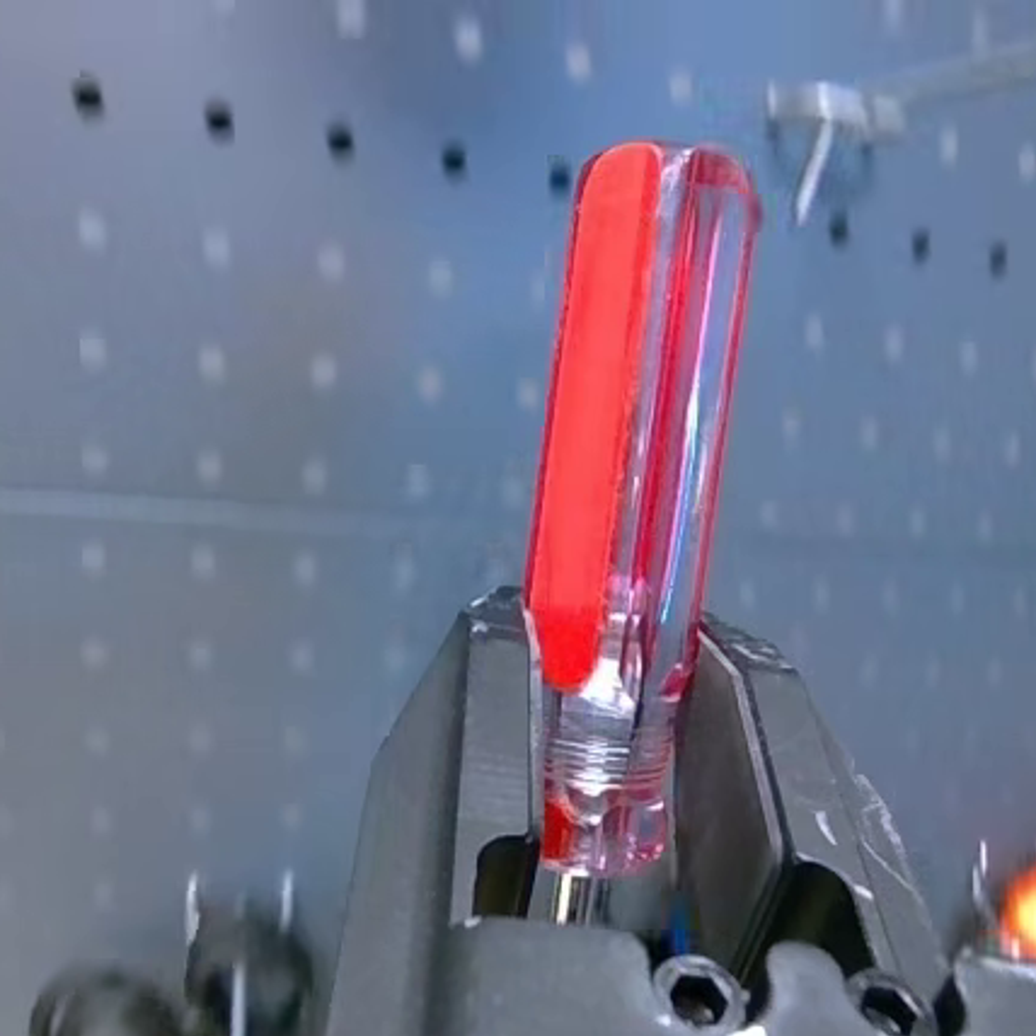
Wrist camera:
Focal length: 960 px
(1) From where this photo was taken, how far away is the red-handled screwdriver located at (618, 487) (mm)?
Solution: The camera is 112 mm from the red-handled screwdriver located at (618, 487).
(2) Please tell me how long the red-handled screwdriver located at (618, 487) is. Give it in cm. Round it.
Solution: Best guess, 9 cm.
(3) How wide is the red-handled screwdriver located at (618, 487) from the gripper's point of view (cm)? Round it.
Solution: The red-handled screwdriver located at (618, 487): about 2 cm.
